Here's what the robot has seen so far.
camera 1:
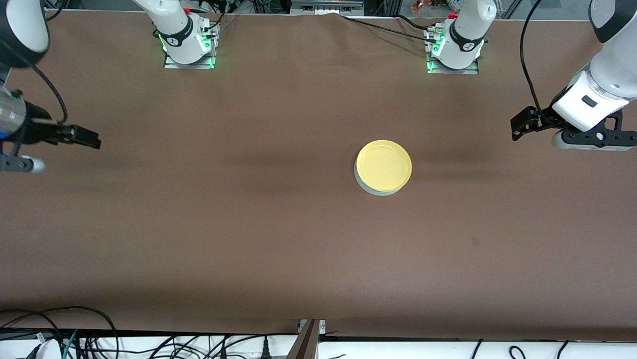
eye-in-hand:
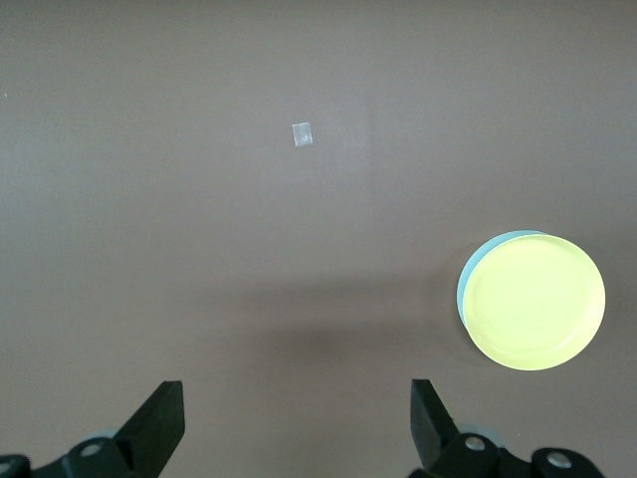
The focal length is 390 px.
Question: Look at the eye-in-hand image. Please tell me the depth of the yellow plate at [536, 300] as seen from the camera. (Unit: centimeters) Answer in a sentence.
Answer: The estimated depth of the yellow plate at [536, 300] from the camera is 51.9 cm.

